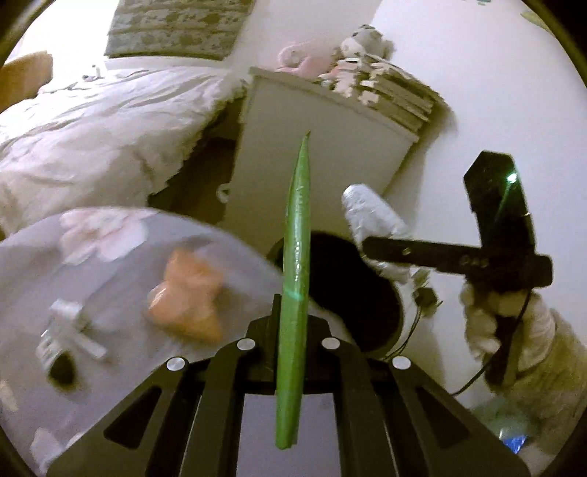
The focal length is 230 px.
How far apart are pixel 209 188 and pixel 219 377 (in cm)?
131.6

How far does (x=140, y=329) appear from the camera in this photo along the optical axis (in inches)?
6.41

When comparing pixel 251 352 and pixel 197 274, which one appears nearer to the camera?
pixel 251 352

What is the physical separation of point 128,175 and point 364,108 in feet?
2.23

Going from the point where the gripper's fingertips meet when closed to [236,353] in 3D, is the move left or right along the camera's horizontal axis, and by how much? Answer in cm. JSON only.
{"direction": "left", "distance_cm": 2.0}

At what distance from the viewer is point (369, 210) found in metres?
0.18

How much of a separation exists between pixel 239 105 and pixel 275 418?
1.77 metres

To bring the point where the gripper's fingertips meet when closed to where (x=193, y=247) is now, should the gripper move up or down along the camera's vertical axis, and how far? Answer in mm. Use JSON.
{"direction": "up", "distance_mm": 32}

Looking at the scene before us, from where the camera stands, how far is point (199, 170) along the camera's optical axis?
1.33 m

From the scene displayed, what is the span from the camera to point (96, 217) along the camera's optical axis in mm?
217

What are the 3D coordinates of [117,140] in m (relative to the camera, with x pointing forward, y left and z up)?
(0.455, 0.492, 0.300)

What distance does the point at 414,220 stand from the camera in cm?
67.4

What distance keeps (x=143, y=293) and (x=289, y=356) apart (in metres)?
0.18

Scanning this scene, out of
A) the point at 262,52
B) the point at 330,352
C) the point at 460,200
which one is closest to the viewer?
the point at 330,352

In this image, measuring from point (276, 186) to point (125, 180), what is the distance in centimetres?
48.9

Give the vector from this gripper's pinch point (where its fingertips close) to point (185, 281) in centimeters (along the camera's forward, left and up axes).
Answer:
(5.9, 9.4, 0.1)

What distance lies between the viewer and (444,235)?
1.804 feet

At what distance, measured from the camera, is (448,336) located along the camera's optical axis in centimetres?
46.1

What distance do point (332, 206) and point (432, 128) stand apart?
0.49 metres

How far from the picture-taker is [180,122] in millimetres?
754

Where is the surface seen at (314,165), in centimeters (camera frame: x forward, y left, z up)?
(70.9, -8.4, 26.1)

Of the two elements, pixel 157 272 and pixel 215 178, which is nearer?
pixel 157 272

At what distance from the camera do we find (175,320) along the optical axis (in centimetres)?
17.1

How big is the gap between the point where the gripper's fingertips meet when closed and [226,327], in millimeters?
100

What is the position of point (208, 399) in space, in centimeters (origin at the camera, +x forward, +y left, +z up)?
(5.4, 2.4, -4.7)

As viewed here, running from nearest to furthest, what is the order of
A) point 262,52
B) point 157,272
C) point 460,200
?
1. point 157,272
2. point 460,200
3. point 262,52

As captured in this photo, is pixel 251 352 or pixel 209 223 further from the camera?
pixel 209 223
